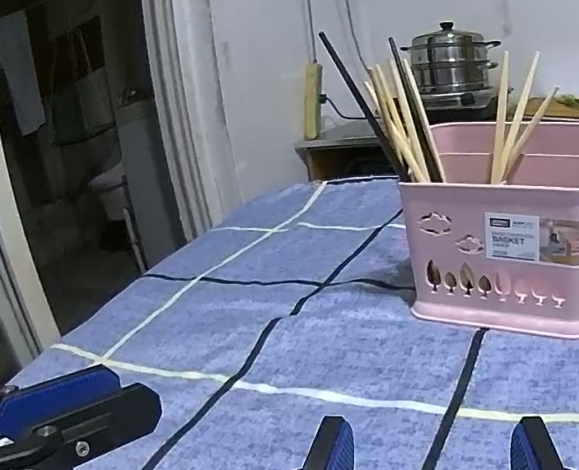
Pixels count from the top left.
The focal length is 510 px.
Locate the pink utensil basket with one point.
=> <506, 263>
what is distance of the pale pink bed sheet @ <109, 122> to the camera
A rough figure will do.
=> I can't tell, because I don't see any pale pink bed sheet.
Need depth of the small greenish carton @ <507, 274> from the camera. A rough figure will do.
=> I can't find the small greenish carton in this picture.
